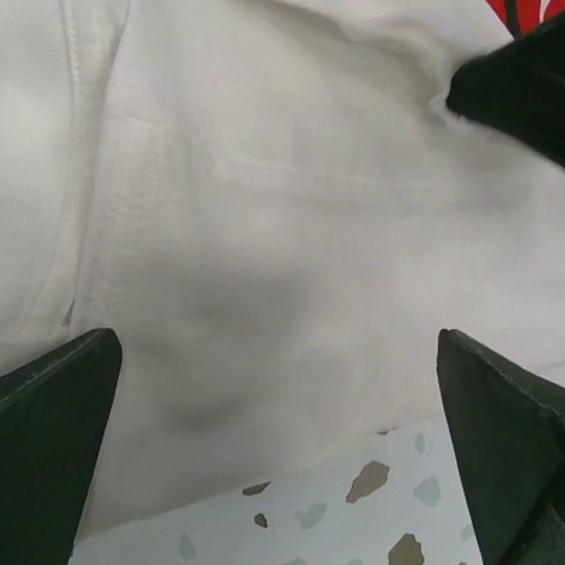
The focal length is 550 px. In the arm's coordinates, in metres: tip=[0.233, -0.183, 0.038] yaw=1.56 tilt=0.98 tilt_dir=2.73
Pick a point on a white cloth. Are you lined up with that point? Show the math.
White cloth: pixel (276, 212)
Where the gripper would land, going straight down: (229, 331)
Gap right in the picture ≈ 0.016 m
Gap up in the picture ≈ 0.039 m
Picture right, in the arm's axes = (cos(yaw), sin(yaw)) = (cos(1.56), sin(1.56)) = (0.011, 1.000)
Picture up, in the arm's axes = (-sin(yaw), cos(yaw)) = (-1.000, 0.011)
Move = gap right × picture right + gap up × picture up = 0.016 × (0.011, 1.000) + 0.039 × (-1.000, 0.011) = (-0.039, 0.016) m
Target = tip + move = (0.233, -0.183) + (-0.039, 0.016) = (0.194, -0.167) m
Length of the move = √((-0.039)² + 0.016²) = 0.042 m
Lined up (within 0.02 m)? 0.042 ≥ 0.02, so no
